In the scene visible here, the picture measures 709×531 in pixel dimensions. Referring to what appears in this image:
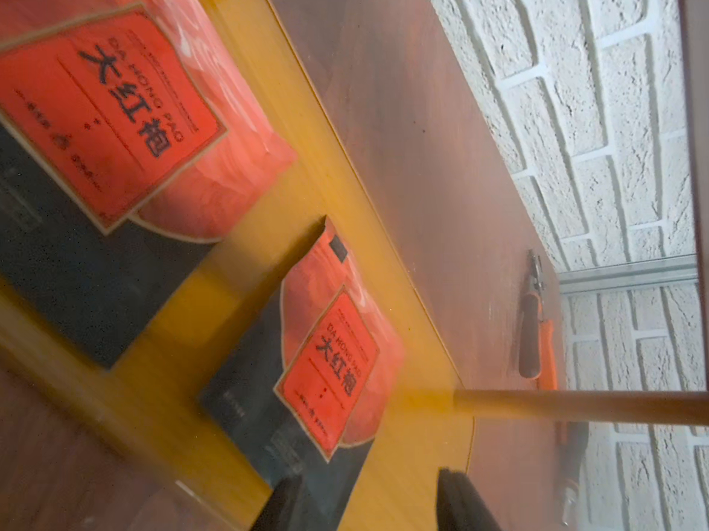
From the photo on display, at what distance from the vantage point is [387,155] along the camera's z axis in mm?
240

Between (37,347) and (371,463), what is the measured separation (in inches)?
5.01

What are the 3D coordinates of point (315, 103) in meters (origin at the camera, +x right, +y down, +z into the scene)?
(-0.016, -0.065, 0.174)

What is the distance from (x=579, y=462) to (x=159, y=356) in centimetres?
52.3

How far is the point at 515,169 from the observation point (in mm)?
525

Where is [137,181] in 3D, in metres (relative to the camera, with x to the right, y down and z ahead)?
(-0.053, -0.019, 0.103)

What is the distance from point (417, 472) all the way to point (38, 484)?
0.156m

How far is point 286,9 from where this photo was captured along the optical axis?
181 mm

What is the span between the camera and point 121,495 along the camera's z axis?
105mm

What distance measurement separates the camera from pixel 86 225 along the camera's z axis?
93mm

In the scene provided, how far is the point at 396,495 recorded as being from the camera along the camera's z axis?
0.183 metres

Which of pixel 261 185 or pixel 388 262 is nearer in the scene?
pixel 261 185

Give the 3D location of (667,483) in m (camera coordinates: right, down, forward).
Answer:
(0.428, 0.279, 0.533)

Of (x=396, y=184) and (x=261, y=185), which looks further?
(x=396, y=184)

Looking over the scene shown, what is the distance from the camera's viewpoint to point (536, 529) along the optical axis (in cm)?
38.3

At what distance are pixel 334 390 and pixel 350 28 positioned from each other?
18.4 centimetres

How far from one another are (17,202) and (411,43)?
276 millimetres

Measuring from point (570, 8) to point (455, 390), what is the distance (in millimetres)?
334

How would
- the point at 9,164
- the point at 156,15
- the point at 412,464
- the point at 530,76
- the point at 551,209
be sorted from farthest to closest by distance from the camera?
the point at 551,209
the point at 530,76
the point at 412,464
the point at 156,15
the point at 9,164

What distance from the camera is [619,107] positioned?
424 mm

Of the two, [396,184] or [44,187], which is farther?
[396,184]

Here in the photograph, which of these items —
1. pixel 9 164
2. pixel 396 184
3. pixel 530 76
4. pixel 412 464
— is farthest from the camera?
pixel 530 76

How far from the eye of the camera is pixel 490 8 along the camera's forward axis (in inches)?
14.30
